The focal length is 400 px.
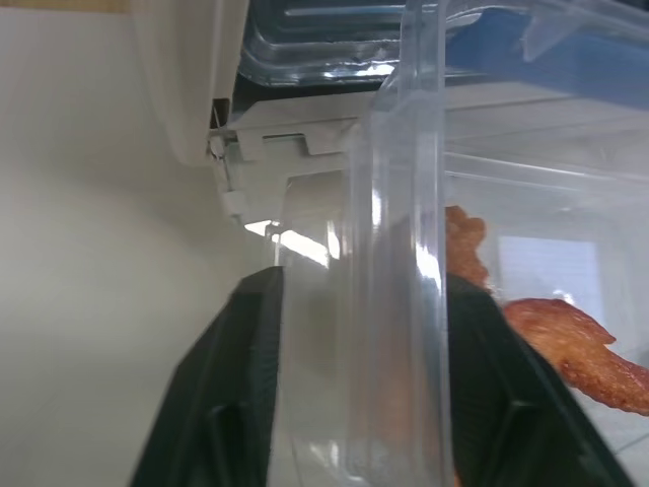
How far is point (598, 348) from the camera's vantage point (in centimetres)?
15.3

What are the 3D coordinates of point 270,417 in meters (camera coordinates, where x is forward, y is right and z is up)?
(0.077, -0.010, -0.033)

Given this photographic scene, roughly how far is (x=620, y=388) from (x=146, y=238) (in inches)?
7.42

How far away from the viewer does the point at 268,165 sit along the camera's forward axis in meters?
0.15

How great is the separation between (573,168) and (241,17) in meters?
0.19

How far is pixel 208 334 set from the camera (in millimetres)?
73

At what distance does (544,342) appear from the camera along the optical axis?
152 mm

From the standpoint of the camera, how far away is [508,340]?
6.8 cm

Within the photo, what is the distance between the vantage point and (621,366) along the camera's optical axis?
0.15 metres

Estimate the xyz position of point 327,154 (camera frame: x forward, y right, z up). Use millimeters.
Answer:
(152, 1, 35)

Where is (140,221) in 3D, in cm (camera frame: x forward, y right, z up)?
(15.2, -7.0, 0.9)

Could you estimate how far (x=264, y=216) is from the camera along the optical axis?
15.3 centimetres

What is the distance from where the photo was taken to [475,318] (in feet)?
0.23

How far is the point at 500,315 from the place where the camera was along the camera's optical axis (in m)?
0.07
